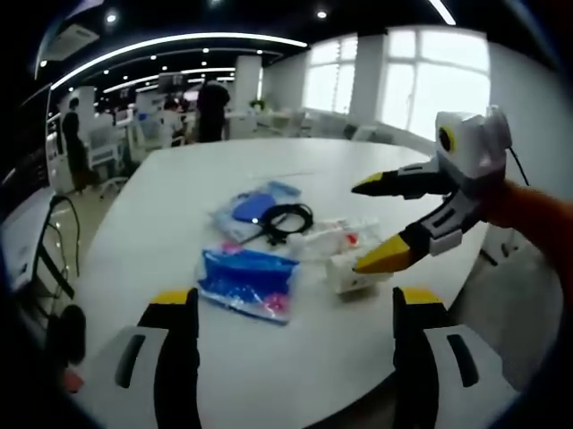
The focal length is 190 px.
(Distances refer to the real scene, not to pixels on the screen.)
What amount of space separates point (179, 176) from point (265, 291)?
1.689 ft

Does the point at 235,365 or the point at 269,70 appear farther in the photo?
the point at 269,70

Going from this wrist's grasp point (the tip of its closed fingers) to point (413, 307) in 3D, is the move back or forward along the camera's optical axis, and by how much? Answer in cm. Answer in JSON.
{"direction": "back", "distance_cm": 4.9}

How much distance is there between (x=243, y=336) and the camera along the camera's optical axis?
0.180m

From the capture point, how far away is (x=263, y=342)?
0.581 ft

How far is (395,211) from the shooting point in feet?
1.559

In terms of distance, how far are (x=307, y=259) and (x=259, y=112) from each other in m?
3.409

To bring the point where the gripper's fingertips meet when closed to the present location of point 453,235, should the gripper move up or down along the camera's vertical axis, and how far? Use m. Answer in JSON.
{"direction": "up", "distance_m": 0.030}

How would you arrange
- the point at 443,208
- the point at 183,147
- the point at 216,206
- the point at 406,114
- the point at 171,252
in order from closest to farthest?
1. the point at 443,208
2. the point at 171,252
3. the point at 216,206
4. the point at 183,147
5. the point at 406,114

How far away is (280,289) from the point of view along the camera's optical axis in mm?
233

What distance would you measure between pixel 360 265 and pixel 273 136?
3028mm

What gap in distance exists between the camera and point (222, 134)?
264.4cm

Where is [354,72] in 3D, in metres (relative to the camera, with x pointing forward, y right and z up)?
(2.636, 1.070, 2.438)

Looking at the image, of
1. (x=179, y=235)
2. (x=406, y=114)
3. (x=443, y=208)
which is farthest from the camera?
(x=406, y=114)

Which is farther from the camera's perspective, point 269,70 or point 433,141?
point 269,70

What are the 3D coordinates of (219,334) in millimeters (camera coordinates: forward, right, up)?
(176, -88, -149)

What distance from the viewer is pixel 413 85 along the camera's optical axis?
1845 mm

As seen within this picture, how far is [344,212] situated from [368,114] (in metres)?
2.941

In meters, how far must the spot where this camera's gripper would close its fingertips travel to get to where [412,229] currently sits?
0.106

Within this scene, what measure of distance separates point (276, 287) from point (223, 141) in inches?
39.05

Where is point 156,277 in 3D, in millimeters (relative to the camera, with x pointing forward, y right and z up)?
(222, -213, -106)

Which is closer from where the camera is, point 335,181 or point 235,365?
point 235,365

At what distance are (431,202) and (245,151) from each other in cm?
81.7

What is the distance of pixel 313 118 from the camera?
9.209 feet

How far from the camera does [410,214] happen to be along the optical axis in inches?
18.42

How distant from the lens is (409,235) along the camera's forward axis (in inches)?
5.22

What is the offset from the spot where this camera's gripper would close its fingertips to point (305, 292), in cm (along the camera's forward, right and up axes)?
(12.3, 1.9, -6.7)
